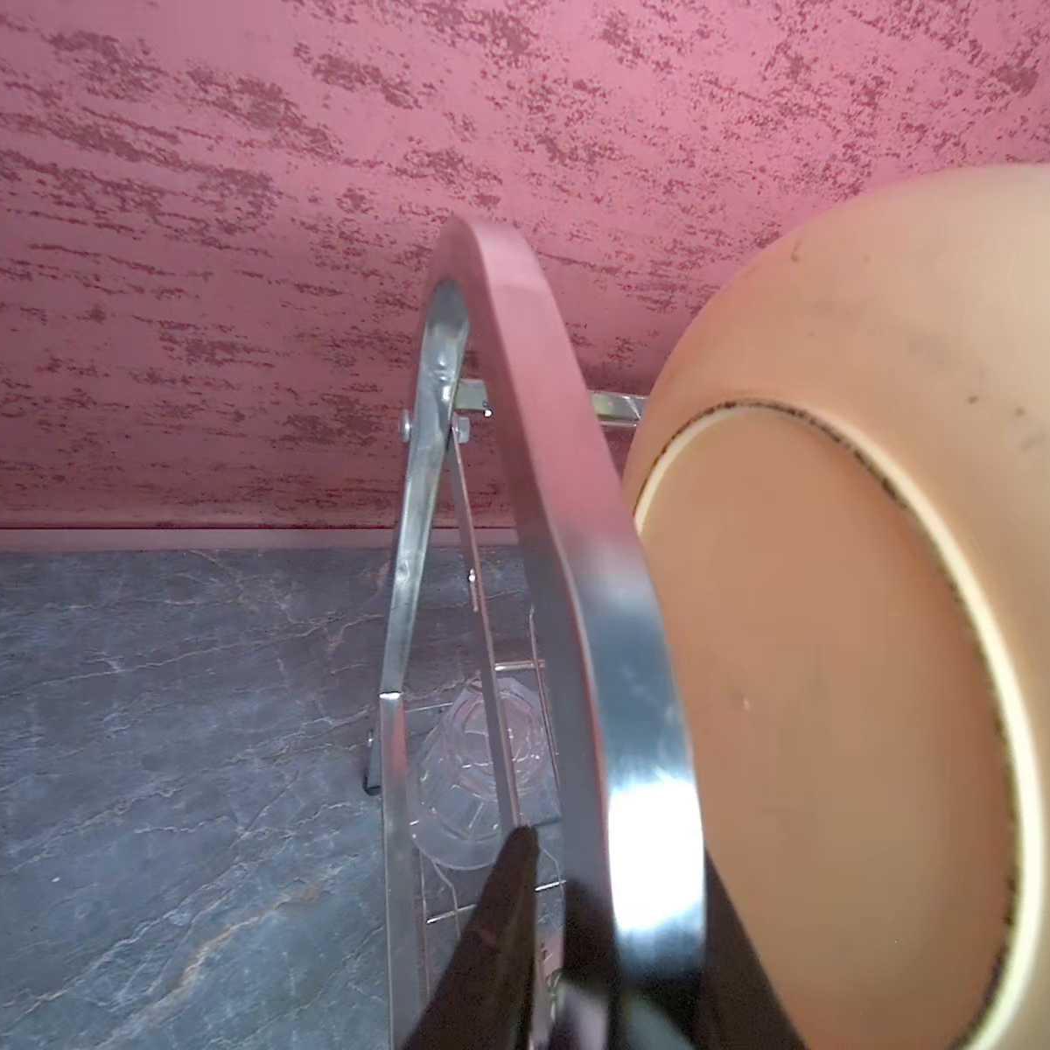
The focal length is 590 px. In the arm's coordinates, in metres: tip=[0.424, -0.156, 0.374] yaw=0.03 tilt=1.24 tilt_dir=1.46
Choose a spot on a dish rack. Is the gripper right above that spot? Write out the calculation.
Dish rack: pixel (599, 858)
Where the gripper would land: (358, 1046)
Offset right in the image ≈ -0.014 m (measured parallel to the ground, though from here the point appears right of the landing spot)
Offset up in the image ≈ -0.009 m (measured parallel to the ground, though from here the point appears above the landing spot)
Image right, in the arm's axes = (cos(yaw), sin(yaw)) = (cos(0.03), sin(0.03)) = (1.000, 0.030)
Image up, in the arm's axes = (-sin(yaw), cos(yaw)) = (-0.030, 1.000)
Move = offset right × image right + offset up × image up = -0.014 × (1.000, 0.030) + (-0.009) × (-0.030, 1.000) = (-0.014, -0.009) m
New position = tip + move = (0.424, -0.156) + (-0.014, -0.009) = (0.410, -0.165) m
Length of the move = √((-0.014)² + (-0.009)²) = 0.017 m
Lined up (within 0.02 m)? 0.017 < 0.02, so yes
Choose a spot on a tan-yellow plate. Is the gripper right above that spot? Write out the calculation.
Tan-yellow plate: pixel (1037, 472)
Where the gripper would land: (358, 1046)
Offset right in the image ≈ 0.029 m
Offset up in the image ≈ 0.026 m
Image right, in the arm's axes = (cos(yaw), sin(yaw)) = (cos(0.03), sin(0.03)) = (1.000, 0.030)
Image up, in the arm's axes = (-sin(yaw), cos(yaw)) = (-0.030, 1.000)
Move = offset right × image right + offset up × image up = 0.029 × (1.000, 0.030) + 0.026 × (-0.030, 1.000) = (0.028, 0.027) m
New position = tip + move = (0.424, -0.156) + (0.028, 0.027) = (0.452, -0.129) m
Length of the move = √(0.028² + 0.027²) = 0.039 m
Lined up (within 0.02 m)? 0.039 ≥ 0.02, so no
